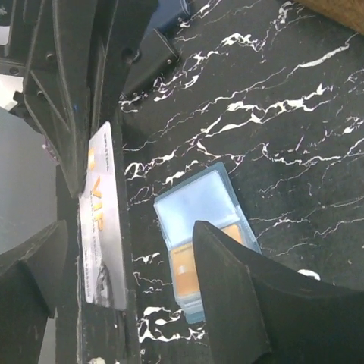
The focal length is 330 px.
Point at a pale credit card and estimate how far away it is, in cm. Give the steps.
Pixel: (103, 220)
Endpoints: (92, 135), (106, 306)
Apparent size = √((106 − 92)² + (306 − 135)²) = 172 px
Actual size ≈ 8.7 cm
Depth = focal length × actual size ÷ apparent size = 330 × 8.7 ÷ 172 = 16.7 cm
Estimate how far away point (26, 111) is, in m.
0.482
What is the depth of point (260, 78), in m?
0.400
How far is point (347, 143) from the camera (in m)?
0.317
